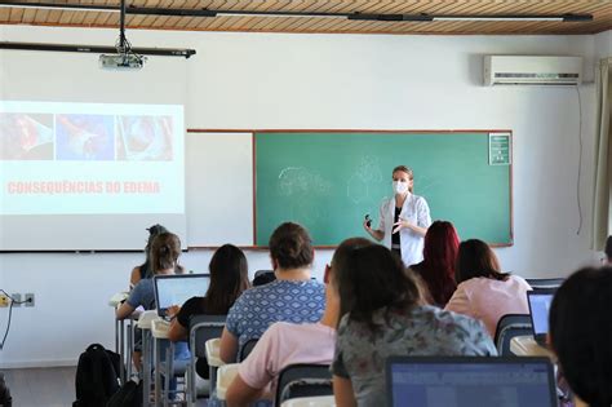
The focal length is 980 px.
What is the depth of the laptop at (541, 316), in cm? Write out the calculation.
Endpoints: (553, 287), (541, 346)
Actual size ≈ 24.3 cm
Size in pixels = √((553 − 541)² + (346 − 287)²) = 60 px
Distance = focal length × actual size / size in pixels = 980 × 24.3 / 60 = 396.9 cm
